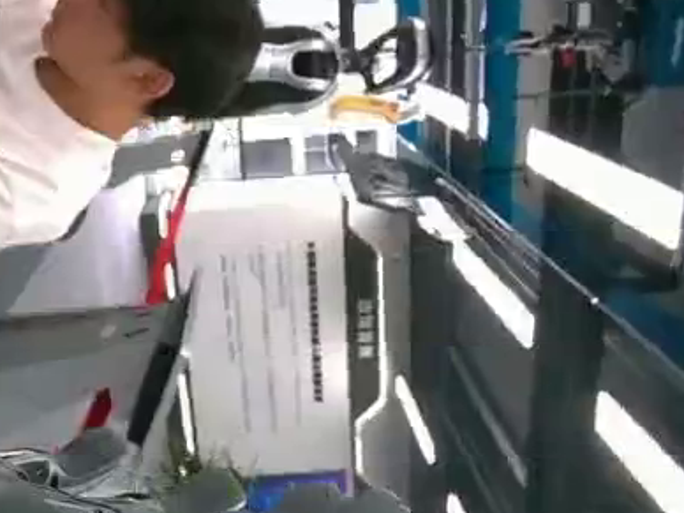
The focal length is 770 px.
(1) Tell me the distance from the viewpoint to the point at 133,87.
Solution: 2.9 feet or so.
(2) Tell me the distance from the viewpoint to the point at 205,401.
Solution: 26.9 feet or so.
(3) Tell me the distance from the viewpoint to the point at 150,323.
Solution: 4.8 feet or so.
